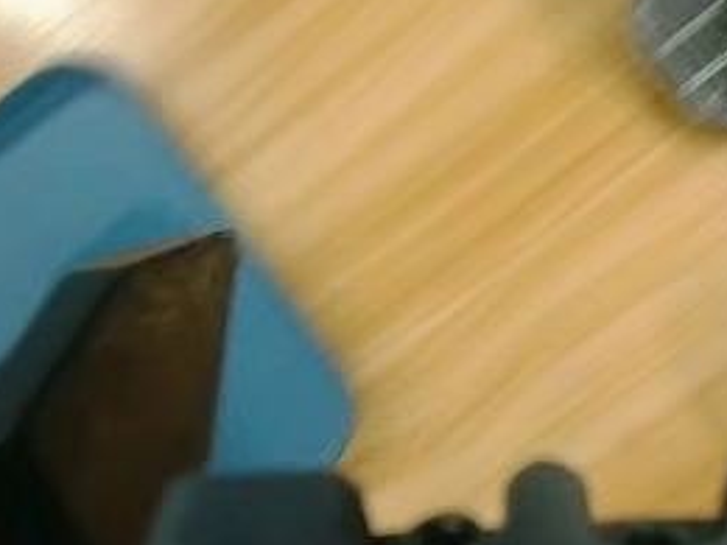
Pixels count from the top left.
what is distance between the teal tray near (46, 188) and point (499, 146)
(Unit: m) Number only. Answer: 0.219
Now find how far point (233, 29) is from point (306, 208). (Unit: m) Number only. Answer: 0.096
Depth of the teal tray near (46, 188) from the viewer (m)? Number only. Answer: 0.436
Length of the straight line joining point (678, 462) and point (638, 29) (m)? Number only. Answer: 0.181
